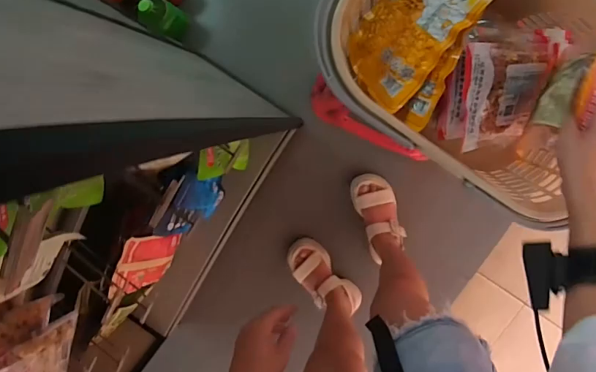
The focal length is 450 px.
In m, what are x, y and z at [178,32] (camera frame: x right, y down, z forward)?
(-0.312, -0.396, 1.088)

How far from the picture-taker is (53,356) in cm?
49.6

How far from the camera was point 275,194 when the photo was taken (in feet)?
4.000

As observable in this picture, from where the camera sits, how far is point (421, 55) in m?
0.514

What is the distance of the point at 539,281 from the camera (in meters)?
0.387

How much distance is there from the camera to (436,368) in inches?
18.74

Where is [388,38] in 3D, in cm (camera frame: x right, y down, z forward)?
(11.5, -19.3, 55.7)

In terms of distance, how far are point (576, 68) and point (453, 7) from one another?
0.162m

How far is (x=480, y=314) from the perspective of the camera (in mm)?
1269

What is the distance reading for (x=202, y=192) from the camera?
0.892 meters

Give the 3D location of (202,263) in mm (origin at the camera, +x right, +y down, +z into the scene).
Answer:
(-240, 189, 1094)

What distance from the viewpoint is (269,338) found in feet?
1.578

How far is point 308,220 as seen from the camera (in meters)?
1.186
